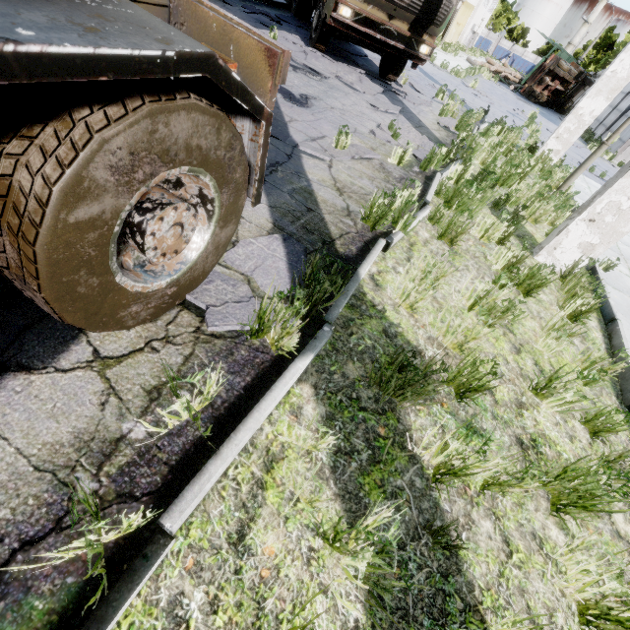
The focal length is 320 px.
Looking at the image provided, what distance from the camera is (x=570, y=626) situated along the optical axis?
1.70 meters

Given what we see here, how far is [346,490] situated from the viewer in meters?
1.75

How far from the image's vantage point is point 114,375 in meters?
1.72

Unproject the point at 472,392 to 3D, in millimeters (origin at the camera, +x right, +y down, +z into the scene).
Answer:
(1168, 571, 2328)

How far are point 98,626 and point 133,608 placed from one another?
171mm

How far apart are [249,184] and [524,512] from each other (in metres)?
2.79

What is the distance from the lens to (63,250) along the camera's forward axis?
3.83ft

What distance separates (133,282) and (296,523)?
1480 mm

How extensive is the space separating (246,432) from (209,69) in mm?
1598

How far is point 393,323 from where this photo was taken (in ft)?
9.10

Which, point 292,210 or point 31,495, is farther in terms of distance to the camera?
point 292,210

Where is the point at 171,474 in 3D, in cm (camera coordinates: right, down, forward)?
(-69, 78, 153)

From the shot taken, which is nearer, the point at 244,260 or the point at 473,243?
the point at 244,260

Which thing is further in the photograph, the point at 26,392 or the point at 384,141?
the point at 384,141

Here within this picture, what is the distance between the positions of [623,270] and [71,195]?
825 cm

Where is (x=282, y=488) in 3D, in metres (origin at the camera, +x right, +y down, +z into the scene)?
(-0.17, 0.91, 1.65)

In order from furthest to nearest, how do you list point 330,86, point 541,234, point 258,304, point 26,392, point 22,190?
1. point 330,86
2. point 541,234
3. point 258,304
4. point 26,392
5. point 22,190

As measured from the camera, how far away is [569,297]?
13.2 feet

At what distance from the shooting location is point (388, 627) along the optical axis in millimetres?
1438

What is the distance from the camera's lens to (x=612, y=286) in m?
5.18

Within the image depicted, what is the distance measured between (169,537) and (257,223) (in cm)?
249

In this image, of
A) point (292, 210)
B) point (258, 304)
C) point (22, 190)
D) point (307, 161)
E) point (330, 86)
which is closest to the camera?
point (22, 190)

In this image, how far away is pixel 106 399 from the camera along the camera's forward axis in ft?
5.38
